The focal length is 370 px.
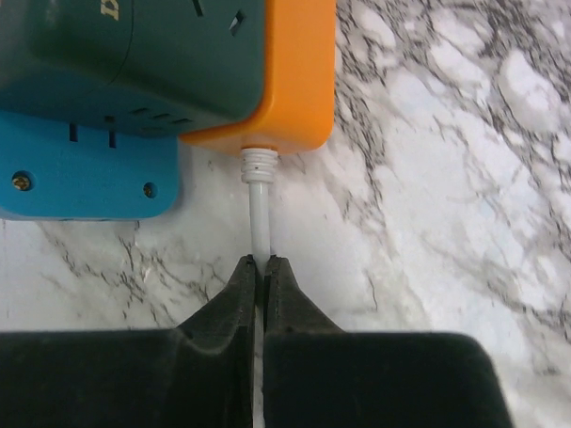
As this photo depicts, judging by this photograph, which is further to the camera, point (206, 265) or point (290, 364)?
point (206, 265)

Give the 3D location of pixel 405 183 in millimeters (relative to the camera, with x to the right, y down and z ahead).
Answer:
(52, -13, 161)

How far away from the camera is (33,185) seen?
0.092 metres

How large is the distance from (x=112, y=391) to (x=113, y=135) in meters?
0.096

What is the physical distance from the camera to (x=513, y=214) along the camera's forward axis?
0.162 m

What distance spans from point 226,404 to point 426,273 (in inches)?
4.92

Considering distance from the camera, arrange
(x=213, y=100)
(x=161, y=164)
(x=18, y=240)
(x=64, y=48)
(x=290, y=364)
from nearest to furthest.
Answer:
(x=290, y=364), (x=64, y=48), (x=213, y=100), (x=161, y=164), (x=18, y=240)

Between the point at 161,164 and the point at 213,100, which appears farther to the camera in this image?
the point at 161,164

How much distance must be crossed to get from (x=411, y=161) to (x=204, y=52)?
0.357 ft

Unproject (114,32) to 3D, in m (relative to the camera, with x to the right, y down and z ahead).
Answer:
(-0.031, -0.032, 0.065)

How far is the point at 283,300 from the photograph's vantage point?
0.319 ft

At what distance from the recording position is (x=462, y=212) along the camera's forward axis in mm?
161

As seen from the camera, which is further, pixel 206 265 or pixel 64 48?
pixel 206 265

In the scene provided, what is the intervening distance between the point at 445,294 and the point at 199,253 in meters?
0.108

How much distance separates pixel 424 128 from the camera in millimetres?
162

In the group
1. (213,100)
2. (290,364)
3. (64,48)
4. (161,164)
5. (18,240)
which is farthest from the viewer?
(18,240)

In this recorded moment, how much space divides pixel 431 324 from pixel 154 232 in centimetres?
12.5

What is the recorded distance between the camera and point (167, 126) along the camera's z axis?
4.08 inches

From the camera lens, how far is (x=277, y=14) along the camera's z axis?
3.90 inches

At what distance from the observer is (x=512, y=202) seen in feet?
0.533

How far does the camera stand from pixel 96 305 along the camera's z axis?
0.153m

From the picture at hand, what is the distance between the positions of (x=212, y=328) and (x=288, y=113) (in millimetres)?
62

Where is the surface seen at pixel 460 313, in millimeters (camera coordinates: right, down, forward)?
(77, 44, 160)
